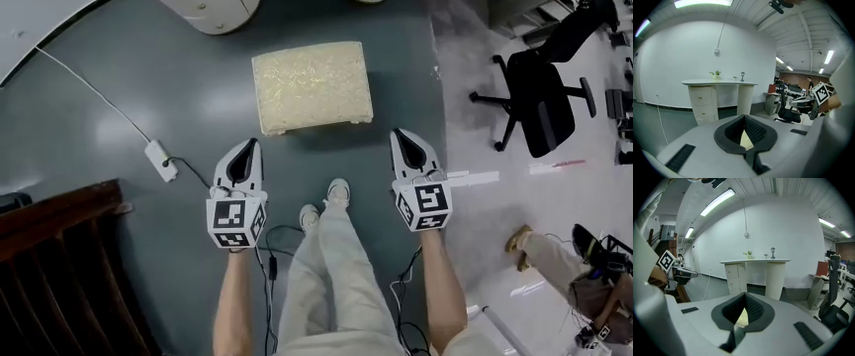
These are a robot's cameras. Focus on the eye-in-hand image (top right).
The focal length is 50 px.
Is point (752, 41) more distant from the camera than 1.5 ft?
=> Yep
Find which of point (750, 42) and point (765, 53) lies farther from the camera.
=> Point (765, 53)
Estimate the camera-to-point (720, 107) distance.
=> 3.8 ft
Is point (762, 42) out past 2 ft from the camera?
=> Yep
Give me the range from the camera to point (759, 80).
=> 4.9 ft
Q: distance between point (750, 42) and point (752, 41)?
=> 0.2 ft
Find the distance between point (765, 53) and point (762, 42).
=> 1.1 ft
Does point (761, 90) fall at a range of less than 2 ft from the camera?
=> Nope
